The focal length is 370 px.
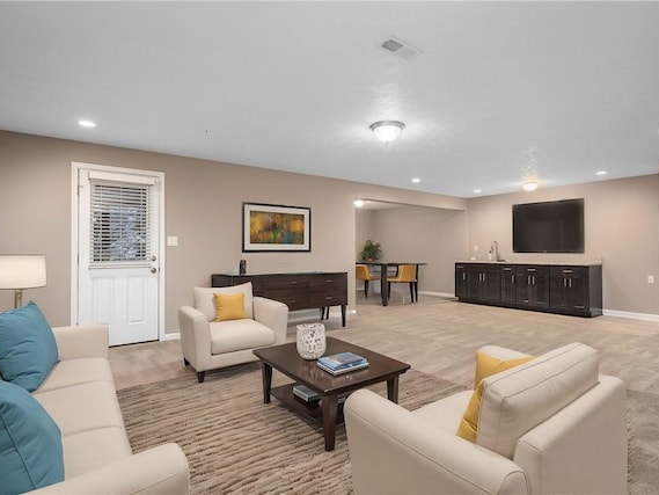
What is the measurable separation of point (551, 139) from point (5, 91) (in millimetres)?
5088

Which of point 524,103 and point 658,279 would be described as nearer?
point 524,103

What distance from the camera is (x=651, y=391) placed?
2.92 metres

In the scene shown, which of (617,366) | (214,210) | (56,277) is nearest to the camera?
(617,366)

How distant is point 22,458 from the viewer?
3.24 feet

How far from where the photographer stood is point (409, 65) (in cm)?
247

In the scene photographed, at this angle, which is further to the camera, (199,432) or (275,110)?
(275,110)

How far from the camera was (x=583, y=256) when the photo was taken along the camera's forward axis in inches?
264

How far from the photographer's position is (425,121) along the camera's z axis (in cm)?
355

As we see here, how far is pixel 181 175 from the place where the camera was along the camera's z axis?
495 centimetres

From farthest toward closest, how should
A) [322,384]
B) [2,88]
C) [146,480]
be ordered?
[2,88], [322,384], [146,480]

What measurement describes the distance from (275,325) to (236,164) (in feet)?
8.99

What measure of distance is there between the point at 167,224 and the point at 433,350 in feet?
11.9

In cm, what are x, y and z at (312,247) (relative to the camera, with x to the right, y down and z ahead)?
(-28, 0, 616)

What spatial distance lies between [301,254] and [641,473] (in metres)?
4.78

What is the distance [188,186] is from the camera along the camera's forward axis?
197 inches

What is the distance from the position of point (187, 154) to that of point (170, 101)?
1.82 meters

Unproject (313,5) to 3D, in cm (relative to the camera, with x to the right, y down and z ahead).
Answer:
(-8, -122, 188)

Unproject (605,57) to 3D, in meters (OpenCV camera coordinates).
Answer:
(1.77, -1.22, 2.32)

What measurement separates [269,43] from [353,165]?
328 cm

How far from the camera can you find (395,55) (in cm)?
233

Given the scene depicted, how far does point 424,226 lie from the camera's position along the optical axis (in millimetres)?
9479

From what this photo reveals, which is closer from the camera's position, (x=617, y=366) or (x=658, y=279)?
(x=617, y=366)
